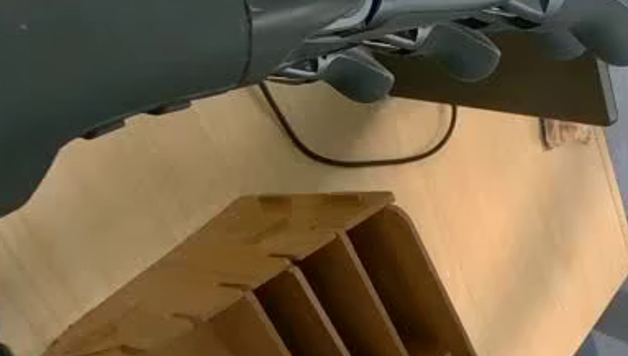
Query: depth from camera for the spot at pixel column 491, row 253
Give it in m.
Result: Around 0.560 metres.
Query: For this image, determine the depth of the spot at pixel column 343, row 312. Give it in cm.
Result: 35.6 centimetres, roughly.
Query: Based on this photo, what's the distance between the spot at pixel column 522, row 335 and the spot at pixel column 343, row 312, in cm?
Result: Looks like 28.3 centimetres.
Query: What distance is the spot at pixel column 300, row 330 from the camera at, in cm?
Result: Looks like 34.4 centimetres.
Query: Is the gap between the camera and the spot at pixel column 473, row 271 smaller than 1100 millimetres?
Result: yep
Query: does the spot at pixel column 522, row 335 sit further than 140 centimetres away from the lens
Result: nope
